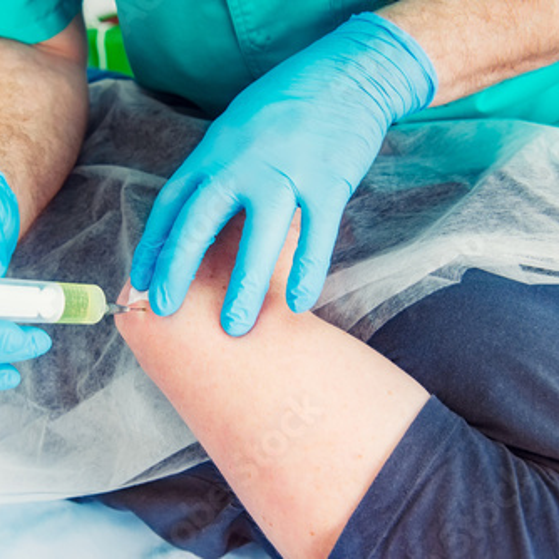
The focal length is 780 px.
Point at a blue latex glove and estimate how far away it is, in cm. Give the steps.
Pixel: (285, 168)
Edge pixels: (154, 312), (402, 30)
Span in pixels = sqrt((402 - 154)^2 + (312 - 30)^2) = 376 px
Real span: about 21.8 cm
Depth = focal length * real span / span in pixels = 780 * 21.8 / 376 = 45.2 cm
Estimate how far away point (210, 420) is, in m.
0.425
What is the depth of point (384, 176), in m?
0.522
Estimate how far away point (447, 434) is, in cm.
39.5
